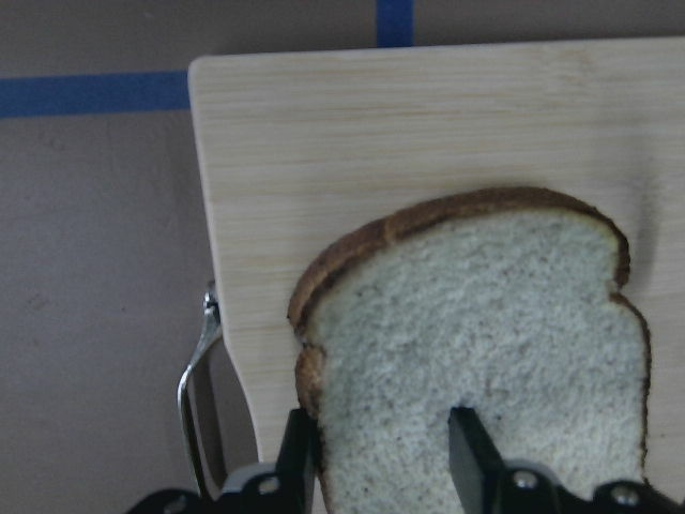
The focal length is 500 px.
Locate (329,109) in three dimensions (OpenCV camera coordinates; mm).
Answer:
(-4, -37, 127)

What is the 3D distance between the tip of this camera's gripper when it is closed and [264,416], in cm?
3.8

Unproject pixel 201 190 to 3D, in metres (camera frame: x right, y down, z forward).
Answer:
(-0.041, -0.019, 0.143)

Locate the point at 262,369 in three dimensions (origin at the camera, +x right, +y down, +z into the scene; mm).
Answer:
(-25, 34, 150)

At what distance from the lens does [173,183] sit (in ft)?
0.465

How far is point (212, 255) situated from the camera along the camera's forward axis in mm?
150

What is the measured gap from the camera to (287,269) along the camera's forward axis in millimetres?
140

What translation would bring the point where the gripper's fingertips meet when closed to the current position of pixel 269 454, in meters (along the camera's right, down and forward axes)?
(-0.036, 0.007, 0.002)

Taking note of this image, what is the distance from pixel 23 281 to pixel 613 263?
17.0cm

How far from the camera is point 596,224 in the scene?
132 mm

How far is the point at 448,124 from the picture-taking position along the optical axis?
0.130 metres

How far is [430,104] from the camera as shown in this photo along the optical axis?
0.129 meters

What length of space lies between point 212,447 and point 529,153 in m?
0.141

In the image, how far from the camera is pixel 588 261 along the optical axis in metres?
0.135

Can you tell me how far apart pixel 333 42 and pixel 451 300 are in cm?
7.6

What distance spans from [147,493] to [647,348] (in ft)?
0.572

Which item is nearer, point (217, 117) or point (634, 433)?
point (217, 117)

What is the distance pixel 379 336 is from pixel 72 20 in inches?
4.50

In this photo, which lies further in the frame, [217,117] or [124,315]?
[124,315]

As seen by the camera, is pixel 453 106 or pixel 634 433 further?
pixel 634 433

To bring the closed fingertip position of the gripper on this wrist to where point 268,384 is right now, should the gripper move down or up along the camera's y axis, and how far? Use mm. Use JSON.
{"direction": "up", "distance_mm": 19}

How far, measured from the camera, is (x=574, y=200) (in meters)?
0.136

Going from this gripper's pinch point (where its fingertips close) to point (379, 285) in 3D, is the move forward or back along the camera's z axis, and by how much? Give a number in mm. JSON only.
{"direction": "back", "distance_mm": 27}

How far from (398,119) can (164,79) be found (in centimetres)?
6.3

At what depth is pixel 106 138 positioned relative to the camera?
13.6 centimetres
